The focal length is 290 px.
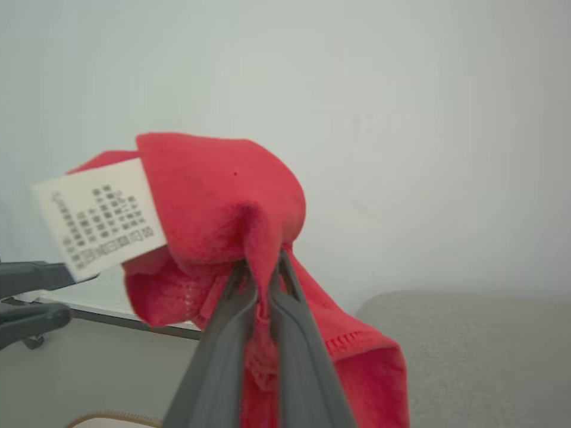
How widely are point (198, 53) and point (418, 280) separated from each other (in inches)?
24.35

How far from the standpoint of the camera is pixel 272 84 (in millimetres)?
548

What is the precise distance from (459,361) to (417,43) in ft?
1.523

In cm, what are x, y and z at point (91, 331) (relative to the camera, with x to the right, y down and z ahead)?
(-67.5, 40.8, 92.9)

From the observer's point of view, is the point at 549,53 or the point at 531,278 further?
the point at 531,278

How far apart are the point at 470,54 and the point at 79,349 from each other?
3.992ft

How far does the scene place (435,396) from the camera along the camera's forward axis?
0.317 m

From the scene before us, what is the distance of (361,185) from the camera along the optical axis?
0.567 metres

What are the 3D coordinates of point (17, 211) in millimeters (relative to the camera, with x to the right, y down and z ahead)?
(-809, -9, 809)

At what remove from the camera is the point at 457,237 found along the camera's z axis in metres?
0.558

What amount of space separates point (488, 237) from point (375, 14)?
42.7 cm

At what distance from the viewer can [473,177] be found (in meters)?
0.520

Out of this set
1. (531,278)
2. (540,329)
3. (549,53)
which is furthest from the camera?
(531,278)

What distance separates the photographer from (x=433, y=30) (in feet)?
1.541

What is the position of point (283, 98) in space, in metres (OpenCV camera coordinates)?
(-0.006, -0.211, 0.551)

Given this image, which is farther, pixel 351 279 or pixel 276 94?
pixel 351 279

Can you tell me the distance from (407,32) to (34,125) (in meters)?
0.855

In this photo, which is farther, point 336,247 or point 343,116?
point 336,247

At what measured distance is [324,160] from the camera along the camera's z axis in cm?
56.9

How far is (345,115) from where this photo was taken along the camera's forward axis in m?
0.536

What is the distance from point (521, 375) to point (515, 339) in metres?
0.065

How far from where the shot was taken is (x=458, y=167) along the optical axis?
1.707ft

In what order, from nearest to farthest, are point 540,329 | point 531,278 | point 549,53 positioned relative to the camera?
1. point 540,329
2. point 549,53
3. point 531,278
